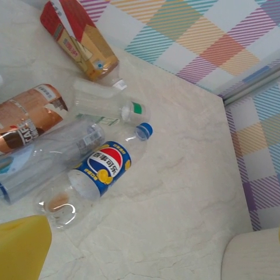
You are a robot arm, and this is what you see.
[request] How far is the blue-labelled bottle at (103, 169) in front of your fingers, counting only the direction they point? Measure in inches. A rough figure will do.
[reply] 8 in.
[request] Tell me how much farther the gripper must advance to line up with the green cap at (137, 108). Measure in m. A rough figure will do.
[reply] 0.34 m.
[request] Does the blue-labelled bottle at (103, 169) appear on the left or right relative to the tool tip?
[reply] Left.
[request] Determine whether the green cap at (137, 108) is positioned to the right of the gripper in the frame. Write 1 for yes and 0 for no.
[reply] 0
